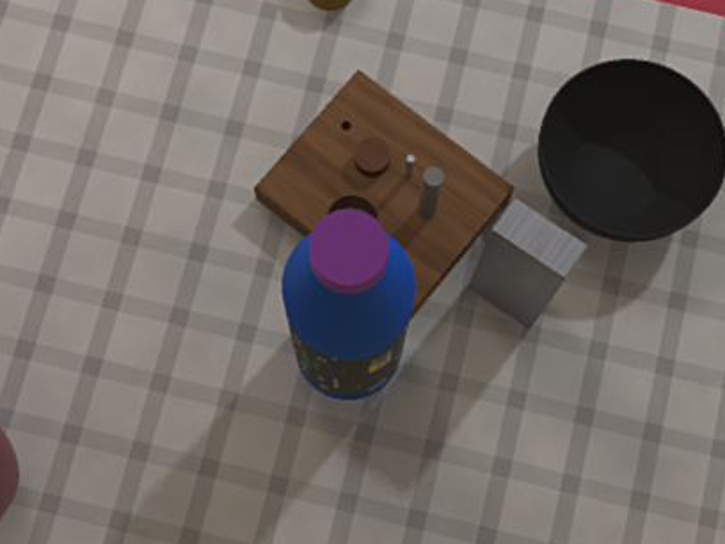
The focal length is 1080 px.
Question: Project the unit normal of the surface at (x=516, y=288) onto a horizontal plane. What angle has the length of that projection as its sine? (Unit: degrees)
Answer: 90

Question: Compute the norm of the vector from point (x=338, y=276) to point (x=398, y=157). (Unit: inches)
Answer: 7.8

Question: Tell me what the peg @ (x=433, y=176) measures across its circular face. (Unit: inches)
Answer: 0.4

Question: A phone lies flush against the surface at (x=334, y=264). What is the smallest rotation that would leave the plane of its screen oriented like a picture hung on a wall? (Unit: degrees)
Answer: 90

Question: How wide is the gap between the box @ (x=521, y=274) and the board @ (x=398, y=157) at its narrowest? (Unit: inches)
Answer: 0.5

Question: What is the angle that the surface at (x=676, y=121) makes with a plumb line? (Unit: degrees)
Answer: 40

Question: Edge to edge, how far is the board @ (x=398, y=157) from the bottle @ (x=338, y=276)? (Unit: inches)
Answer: 0.2

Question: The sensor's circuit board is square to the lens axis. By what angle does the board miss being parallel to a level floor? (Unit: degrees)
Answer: 16

